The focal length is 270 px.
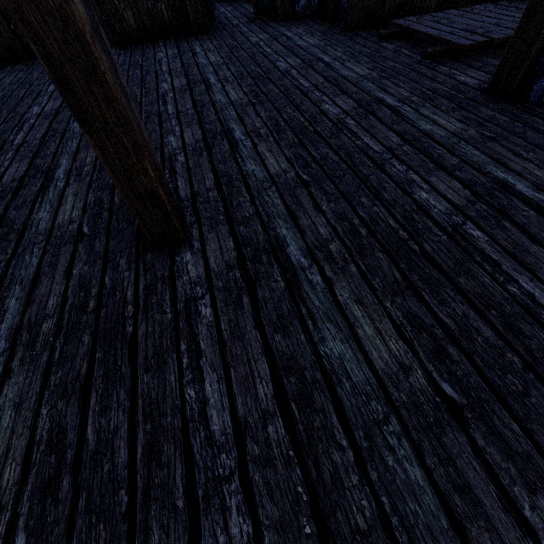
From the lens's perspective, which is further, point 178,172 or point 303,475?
point 178,172

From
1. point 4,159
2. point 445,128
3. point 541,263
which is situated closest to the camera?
point 541,263

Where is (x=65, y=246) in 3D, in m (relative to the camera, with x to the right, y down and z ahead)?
(-1.69, -0.21, 2.23)

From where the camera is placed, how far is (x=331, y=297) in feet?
5.70

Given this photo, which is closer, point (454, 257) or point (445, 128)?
point (454, 257)

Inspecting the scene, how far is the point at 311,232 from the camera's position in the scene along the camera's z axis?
2115 mm

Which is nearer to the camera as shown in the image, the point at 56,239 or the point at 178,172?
the point at 56,239

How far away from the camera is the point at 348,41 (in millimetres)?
5262

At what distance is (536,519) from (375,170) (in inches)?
96.1

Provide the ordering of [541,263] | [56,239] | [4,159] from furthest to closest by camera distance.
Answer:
[4,159] > [56,239] > [541,263]

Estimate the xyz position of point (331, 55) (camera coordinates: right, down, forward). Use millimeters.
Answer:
(1045, -3827, 4812)

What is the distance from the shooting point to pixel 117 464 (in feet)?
4.16

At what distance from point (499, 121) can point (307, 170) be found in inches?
88.5

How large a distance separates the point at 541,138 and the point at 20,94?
751cm

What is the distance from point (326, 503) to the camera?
44.4 inches

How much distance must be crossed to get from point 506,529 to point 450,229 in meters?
1.69

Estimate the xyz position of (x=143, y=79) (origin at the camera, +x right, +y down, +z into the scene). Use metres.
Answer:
(-2.24, -3.35, 4.74)

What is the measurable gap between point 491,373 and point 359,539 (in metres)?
1.00

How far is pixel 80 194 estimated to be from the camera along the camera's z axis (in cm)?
268

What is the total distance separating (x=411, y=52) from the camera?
15.0ft

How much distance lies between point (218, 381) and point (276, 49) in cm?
620

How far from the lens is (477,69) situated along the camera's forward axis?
3.91m

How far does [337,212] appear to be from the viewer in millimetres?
2240
